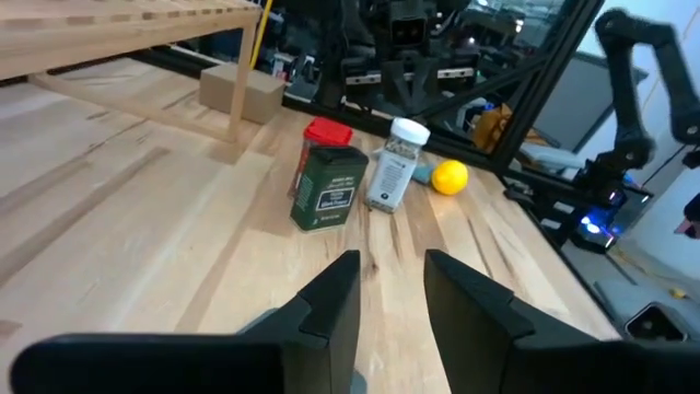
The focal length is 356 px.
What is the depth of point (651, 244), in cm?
252.8
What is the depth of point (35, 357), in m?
0.04
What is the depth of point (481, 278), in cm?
7.8
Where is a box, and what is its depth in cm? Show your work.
Position in the image: (331, 189)
Opposite edges: (314, 230), (342, 146)
Size in pixels = sqrt((342 - 314)^2 + (230 - 146)^2) = 89 px
True size ≈ 9.1 cm
Distance = focal length * true size / size in pixels = 356 * 9.1 / 89 = 36.4 cm
